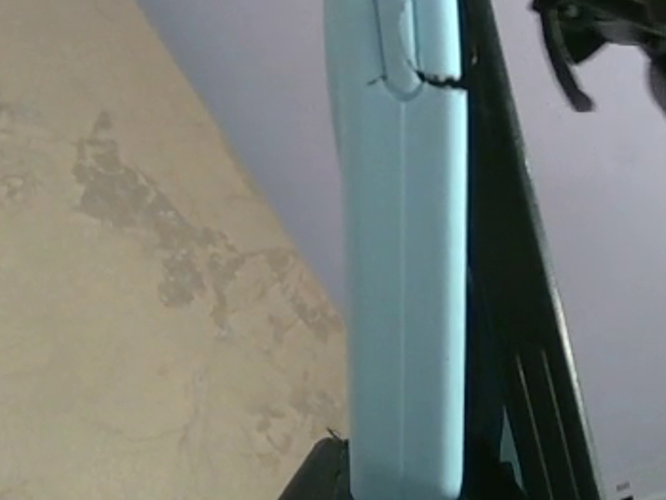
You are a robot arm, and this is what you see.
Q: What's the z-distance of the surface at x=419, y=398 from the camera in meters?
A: ~0.071 m.
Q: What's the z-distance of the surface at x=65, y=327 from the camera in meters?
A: ~0.460 m.
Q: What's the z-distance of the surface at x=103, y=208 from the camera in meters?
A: ~0.545 m.
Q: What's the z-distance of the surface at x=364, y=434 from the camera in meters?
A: ~0.074 m.
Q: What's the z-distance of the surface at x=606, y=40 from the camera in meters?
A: ~0.305 m.
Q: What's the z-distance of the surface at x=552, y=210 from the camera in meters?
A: ~0.739 m.
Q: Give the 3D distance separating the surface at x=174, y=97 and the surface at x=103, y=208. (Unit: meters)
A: ~0.199 m.
